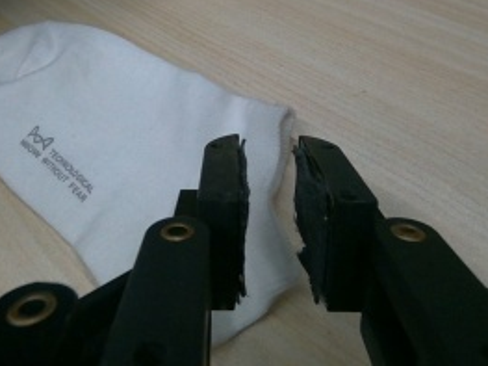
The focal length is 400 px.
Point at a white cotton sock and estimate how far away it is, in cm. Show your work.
Location: (93, 121)
Edge pixels: (85, 263), (185, 70)
Size in the image = sqrt((185 - 85)**2 + (263 - 70)**2) = 217 px
Physical size ~ 8.3 cm
Distance = focal length * physical size / size in the image = 400 * 8.3 / 217 = 15.3 cm
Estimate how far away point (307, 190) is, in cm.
8.5
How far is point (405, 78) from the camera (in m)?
0.152
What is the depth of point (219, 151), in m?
0.092
